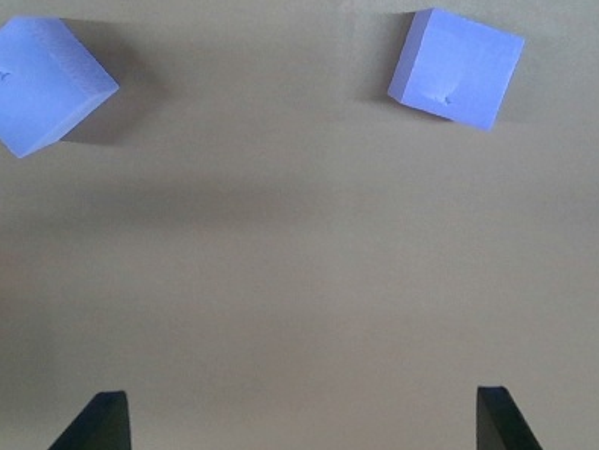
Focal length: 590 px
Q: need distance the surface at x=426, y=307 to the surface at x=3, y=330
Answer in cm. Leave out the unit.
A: 32.3
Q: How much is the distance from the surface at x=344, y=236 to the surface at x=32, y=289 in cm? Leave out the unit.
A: 23.6
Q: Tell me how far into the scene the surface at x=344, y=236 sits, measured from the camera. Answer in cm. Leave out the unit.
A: 43.9
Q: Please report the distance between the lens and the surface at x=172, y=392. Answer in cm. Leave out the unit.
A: 48.2
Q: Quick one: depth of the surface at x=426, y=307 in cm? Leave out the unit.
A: 45.6
